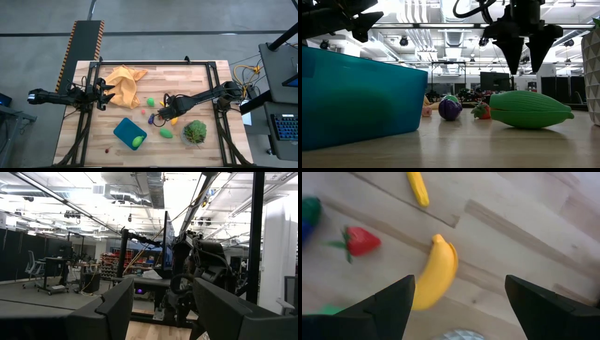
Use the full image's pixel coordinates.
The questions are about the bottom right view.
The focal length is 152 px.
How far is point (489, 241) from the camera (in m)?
0.209
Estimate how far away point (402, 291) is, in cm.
8.1
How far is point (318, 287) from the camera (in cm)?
18.4
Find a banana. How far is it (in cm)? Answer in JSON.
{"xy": [435, 273], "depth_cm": 17.7}
